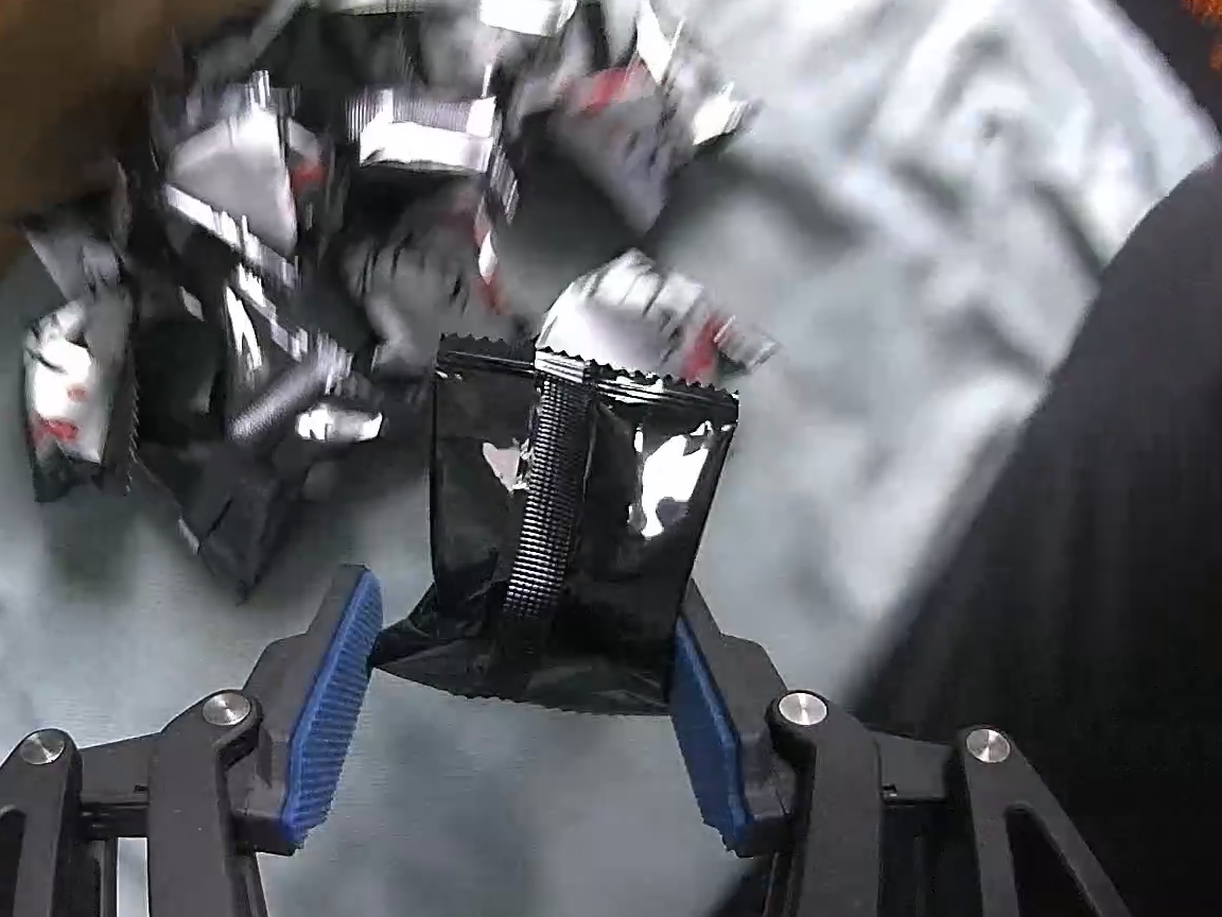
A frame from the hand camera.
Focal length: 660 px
Tell me if the black packet at (574, 480) is wider than 2cm. Write 1 for yes and 0 for no. -> 1
Work out how far the black packet at (574, 480) is from the camera's viewpoint. (Unit: cm) Round it. -> Around 9cm.
